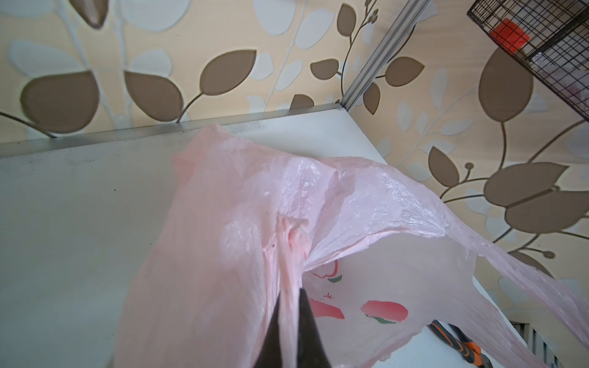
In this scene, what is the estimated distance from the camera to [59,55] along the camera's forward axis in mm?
226

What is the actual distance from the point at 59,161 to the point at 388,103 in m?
0.71

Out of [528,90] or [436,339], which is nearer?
[436,339]

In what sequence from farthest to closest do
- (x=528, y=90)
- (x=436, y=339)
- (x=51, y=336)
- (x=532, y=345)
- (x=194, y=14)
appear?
(x=532, y=345) → (x=528, y=90) → (x=436, y=339) → (x=194, y=14) → (x=51, y=336)

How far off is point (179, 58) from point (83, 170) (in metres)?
0.19

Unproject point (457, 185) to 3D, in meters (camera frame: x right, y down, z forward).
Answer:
(0.432, 0.005, 0.540)

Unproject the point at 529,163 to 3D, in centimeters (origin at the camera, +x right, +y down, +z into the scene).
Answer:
(50.0, -4.0, 43.4)

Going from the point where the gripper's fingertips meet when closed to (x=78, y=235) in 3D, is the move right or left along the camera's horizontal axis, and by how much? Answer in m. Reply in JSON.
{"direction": "left", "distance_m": 0.246}

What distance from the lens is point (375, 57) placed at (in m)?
0.57

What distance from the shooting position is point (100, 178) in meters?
0.27

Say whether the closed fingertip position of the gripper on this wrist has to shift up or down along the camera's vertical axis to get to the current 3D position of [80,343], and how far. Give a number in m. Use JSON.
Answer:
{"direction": "down", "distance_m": 0.092}

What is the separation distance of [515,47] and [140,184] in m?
0.61

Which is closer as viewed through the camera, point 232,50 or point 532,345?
point 232,50

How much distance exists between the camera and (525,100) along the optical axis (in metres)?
0.41

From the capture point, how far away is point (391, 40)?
1.747ft

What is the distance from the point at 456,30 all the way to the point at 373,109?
24.4 cm

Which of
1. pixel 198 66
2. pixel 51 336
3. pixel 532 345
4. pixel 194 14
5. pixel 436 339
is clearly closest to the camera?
pixel 51 336

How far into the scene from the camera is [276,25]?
343 millimetres

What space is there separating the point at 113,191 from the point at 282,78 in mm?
356

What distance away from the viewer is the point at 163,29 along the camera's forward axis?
26.1 centimetres

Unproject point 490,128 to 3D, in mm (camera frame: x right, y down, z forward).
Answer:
(445, -118, 462)

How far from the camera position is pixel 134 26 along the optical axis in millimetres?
243

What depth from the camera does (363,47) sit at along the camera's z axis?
0.52 meters

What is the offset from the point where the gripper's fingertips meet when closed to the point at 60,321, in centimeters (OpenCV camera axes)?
(-22.5, 7.3, 10.3)

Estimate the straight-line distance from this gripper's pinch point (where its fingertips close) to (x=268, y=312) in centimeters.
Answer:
7.7

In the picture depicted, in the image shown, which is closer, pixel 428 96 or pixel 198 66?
pixel 198 66

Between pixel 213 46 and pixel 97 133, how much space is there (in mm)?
215
